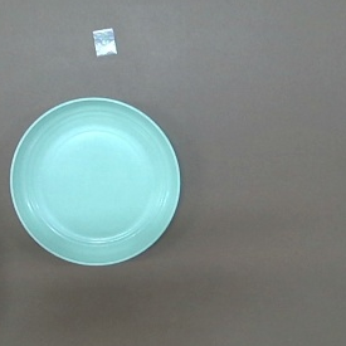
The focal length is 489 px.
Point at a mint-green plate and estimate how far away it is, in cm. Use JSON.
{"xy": [96, 180], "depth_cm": 59.0}
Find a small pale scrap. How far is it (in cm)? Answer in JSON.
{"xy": [105, 43], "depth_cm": 57.4}
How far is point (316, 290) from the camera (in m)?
0.61
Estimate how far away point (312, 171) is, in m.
0.59
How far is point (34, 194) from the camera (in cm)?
58.4
